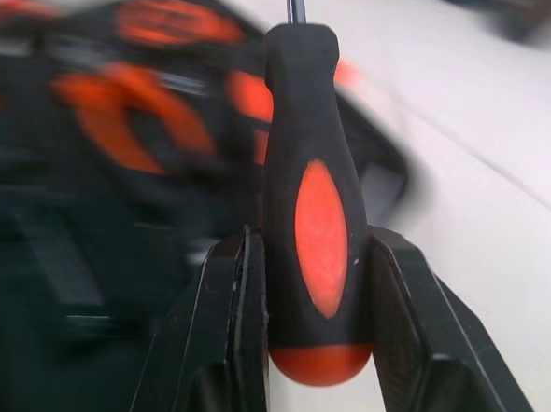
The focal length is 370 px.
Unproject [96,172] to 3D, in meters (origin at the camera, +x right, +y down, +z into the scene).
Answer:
(-0.090, -0.017, 0.185)

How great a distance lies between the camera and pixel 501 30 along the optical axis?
0.34 meters

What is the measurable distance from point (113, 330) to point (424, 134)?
22.5 centimetres

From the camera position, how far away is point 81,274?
0.16 m

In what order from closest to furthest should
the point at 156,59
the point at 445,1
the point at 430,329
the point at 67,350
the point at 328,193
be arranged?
the point at 430,329 < the point at 328,193 < the point at 67,350 < the point at 156,59 < the point at 445,1

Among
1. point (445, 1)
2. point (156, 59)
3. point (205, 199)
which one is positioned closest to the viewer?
point (205, 199)

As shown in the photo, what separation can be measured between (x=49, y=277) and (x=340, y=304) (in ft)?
0.46

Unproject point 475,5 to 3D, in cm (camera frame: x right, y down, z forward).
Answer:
(20.5, -20.6, 36.1)

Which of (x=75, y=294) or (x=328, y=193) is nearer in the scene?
(x=328, y=193)

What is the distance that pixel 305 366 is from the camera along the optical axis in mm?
73

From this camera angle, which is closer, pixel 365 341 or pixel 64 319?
pixel 365 341

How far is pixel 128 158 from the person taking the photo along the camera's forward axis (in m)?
0.19

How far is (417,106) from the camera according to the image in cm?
27.2

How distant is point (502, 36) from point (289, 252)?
38.4 cm

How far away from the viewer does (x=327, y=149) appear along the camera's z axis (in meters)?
0.09

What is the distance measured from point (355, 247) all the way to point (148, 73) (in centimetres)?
20.1

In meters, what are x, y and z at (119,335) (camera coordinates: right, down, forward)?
(-0.063, 0.052, 0.149)

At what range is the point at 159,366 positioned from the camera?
0.185ft

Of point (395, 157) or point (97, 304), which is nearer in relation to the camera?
point (97, 304)

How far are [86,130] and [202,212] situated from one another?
0.08 meters

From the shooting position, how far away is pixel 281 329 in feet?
0.25

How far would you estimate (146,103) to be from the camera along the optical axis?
0.21 meters

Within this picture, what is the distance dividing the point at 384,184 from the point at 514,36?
266 millimetres
